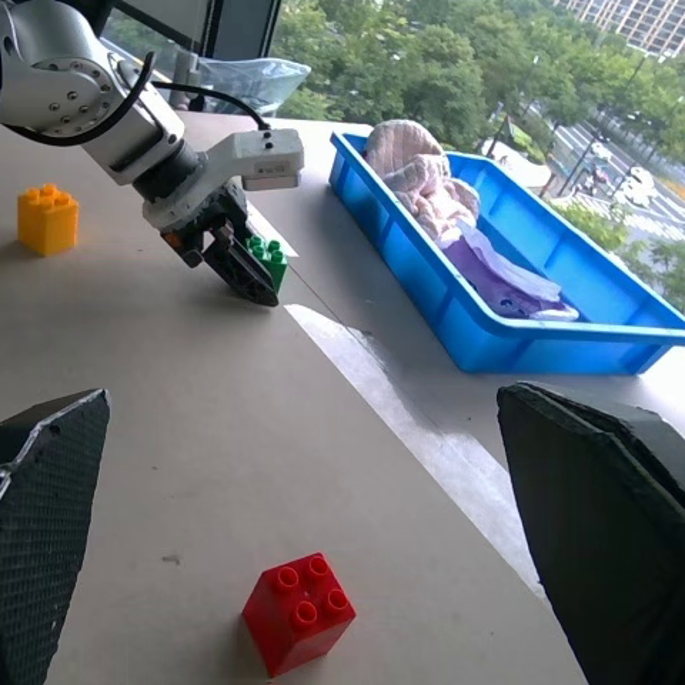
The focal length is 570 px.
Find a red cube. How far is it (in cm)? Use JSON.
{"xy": [298, 612], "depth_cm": 21.9}
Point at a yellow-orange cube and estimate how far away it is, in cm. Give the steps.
Location: (47, 210)
Edge pixels: (47, 184), (47, 254)
Size in the image = 254 - 184 = 70 px
Actual size ~ 5.0 cm
Distance from the camera = focal length * actual size / size in the image = 570 * 5.0 / 70 = 40.7 cm
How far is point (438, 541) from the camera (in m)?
0.30
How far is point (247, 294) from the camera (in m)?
0.42
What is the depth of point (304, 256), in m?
0.50
